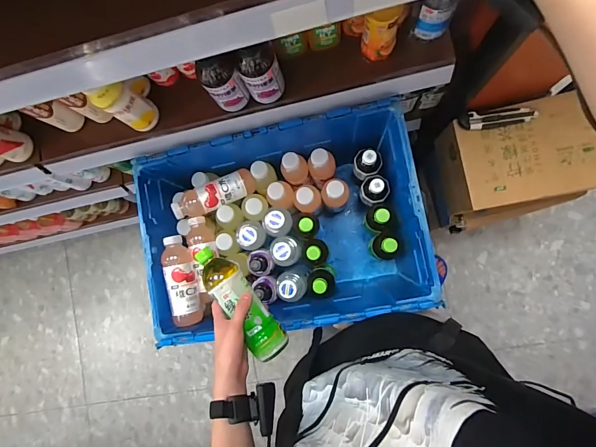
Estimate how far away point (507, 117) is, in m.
0.754
